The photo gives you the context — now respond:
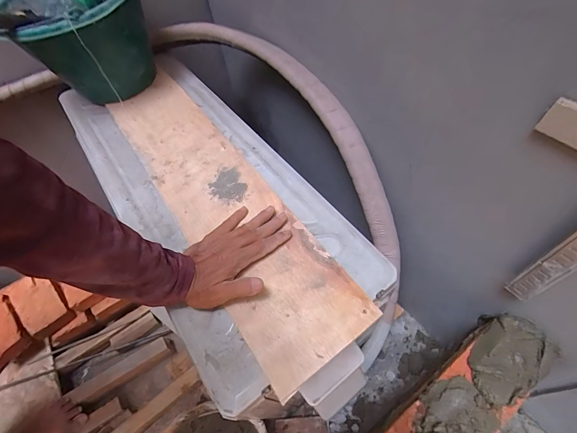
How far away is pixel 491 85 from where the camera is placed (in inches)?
15.99

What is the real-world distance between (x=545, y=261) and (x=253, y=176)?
431mm

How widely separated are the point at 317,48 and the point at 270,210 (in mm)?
336

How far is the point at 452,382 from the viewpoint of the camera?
0.503 meters

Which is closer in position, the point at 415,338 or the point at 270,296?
the point at 270,296

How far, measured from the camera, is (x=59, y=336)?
872mm

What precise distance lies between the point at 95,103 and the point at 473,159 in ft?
2.465

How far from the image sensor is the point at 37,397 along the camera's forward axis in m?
0.810

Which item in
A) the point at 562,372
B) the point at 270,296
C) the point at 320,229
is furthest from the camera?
the point at 562,372

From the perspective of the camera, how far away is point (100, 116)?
2.098 ft

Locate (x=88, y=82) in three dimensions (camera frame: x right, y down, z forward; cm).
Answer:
(-38.0, -25.4, 59.9)

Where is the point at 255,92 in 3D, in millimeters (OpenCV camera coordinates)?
(-98, -364, 913)

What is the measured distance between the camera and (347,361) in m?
0.428

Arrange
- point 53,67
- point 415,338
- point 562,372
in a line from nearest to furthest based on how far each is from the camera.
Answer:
point 562,372 → point 53,67 → point 415,338

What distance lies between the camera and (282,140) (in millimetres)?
899

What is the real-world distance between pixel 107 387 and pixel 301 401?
528 millimetres

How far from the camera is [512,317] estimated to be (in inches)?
21.02

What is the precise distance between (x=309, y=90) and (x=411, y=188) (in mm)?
296

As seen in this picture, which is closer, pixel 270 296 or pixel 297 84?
pixel 270 296

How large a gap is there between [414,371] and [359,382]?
0.374 m

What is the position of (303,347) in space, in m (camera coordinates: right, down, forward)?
(0.017, 0.153, 0.359)

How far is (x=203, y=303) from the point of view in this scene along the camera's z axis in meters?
0.382
